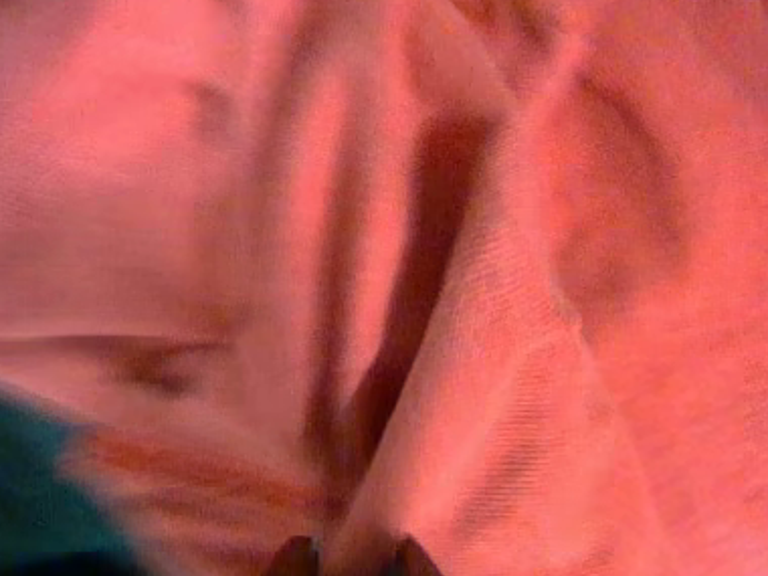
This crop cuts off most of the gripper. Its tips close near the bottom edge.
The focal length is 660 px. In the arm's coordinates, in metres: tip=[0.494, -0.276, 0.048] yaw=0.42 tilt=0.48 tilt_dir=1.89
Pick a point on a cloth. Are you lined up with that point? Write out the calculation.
Cloth: at (433, 243)
Where the gripper would land: (344, 544)
Gap right in the picture ≈ 0.015 m
Gap up in the picture ≈ 0.051 m
Picture right, in the arm's axes = (cos(yaw), sin(yaw)) = (cos(0.42), sin(0.42)) = (0.913, 0.408)
Picture up, in the arm's axes = (-sin(yaw), cos(yaw)) = (-0.408, 0.913)
Move = gap right · picture right + gap up · picture up = 0.015 · (0.913, 0.408) + 0.051 · (-0.408, 0.913) = (-0.007, 0.053) m
Target = tip + move = (0.494, -0.276) + (-0.007, 0.053) = (0.487, -0.223) m
Length of the move = √((-0.007)² + 0.053²) = 0.053 m
Lined up (within 0.02 m)? 0.053 ≥ 0.02, so no
